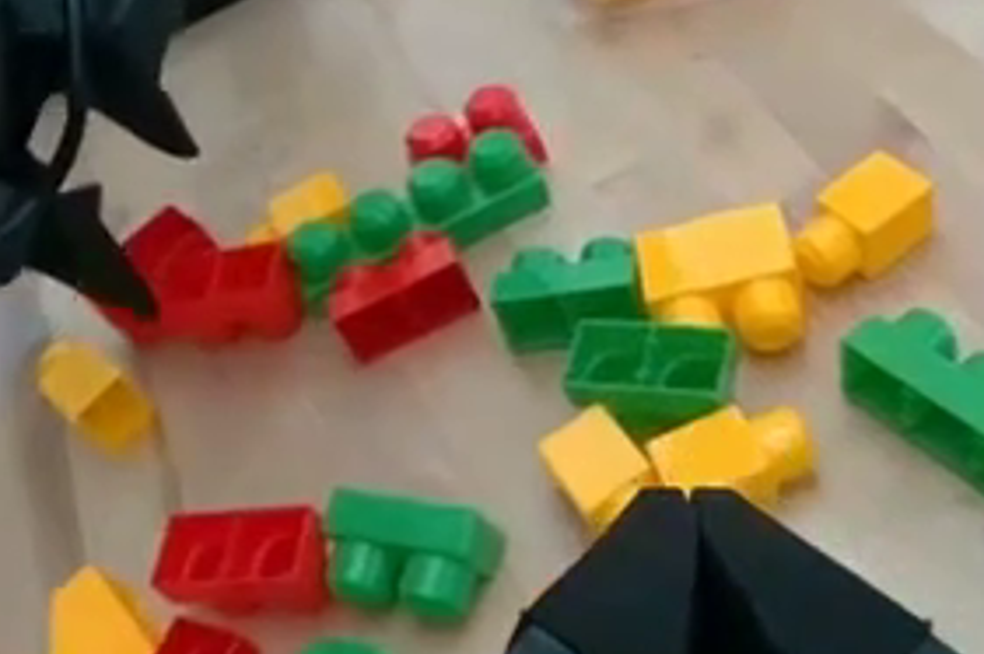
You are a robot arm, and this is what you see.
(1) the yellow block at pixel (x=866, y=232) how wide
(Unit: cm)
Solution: 4.2 cm
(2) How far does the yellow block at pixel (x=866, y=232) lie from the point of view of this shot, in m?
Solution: 0.458 m
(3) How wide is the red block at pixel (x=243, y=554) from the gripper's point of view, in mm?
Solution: 39 mm
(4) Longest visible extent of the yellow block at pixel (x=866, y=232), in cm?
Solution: 6.2 cm
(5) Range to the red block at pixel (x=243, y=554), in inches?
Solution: 17.1 in
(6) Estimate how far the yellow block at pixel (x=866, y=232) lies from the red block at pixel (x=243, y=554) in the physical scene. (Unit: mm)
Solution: 277 mm
